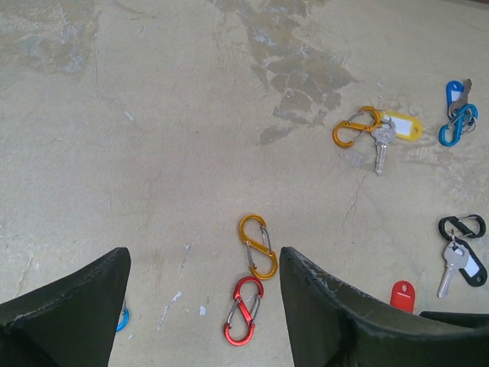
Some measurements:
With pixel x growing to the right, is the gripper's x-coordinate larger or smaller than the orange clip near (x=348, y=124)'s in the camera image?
smaller
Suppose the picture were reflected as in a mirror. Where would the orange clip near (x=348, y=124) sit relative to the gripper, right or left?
left
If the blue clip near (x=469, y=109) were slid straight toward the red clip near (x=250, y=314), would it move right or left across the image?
left
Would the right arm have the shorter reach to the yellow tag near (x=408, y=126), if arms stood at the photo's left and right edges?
yes
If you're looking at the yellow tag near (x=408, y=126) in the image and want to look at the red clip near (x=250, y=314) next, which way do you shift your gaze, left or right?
left
